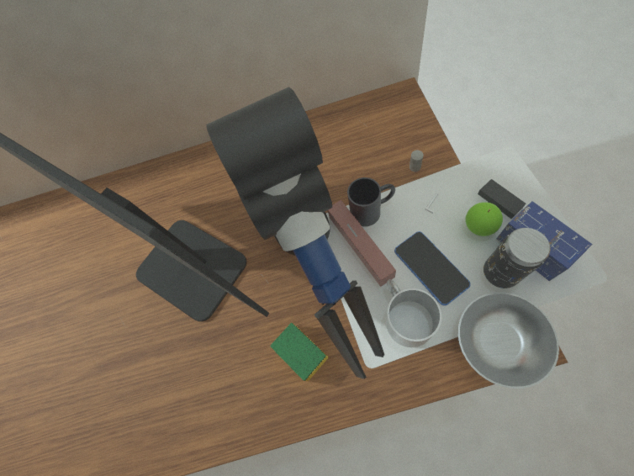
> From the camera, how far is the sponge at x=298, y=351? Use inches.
approx. 25.7 in
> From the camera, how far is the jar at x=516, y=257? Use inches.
approx. 22.0 in
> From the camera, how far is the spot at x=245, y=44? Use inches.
approx. 28.9 in
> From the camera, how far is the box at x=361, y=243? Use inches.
approx. 27.9 in
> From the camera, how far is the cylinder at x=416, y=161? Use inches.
approx. 30.4 in
